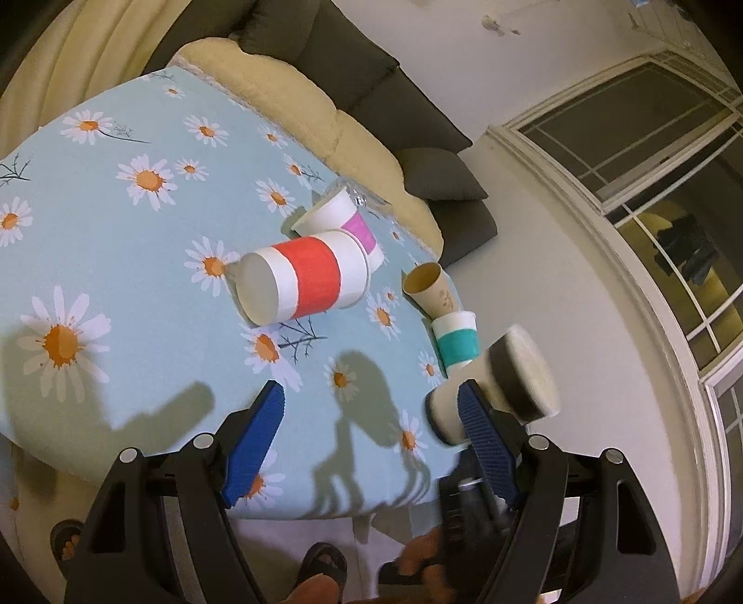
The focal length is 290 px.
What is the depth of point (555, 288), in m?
0.807
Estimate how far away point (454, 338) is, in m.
0.415
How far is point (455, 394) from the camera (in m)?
0.197
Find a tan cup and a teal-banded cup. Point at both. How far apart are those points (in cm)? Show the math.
Tan cup: at (426, 284), depth ~ 45.8 cm
Teal-banded cup: at (455, 330), depth ~ 41.7 cm
Gap in the image plane ~ 8.0 cm
Depth gap = 45.8 - 41.7 = 4.1 cm
Total distance = sqrt(gap in the image plane**2 + depth gap**2) = sqrt(8.0**2 + 4.1**2) = 9.0 cm
